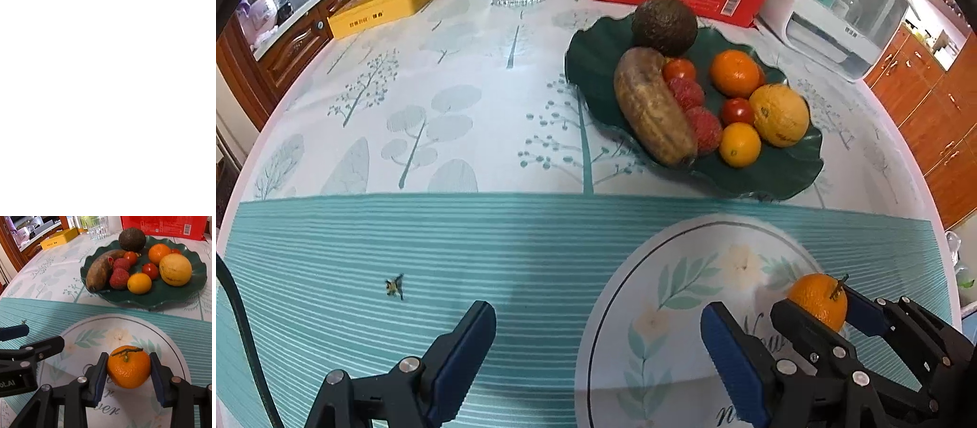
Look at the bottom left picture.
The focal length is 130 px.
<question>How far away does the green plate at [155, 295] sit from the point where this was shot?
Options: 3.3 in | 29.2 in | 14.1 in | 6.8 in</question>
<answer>6.8 in</answer>
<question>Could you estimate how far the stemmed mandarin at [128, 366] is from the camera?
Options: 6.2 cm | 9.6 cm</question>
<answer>9.6 cm</answer>
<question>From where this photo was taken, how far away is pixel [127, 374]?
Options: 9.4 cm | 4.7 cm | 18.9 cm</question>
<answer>9.4 cm</answer>
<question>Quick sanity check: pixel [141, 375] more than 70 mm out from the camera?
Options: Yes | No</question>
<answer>Yes</answer>
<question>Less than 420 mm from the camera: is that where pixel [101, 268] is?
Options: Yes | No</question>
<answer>Yes</answer>
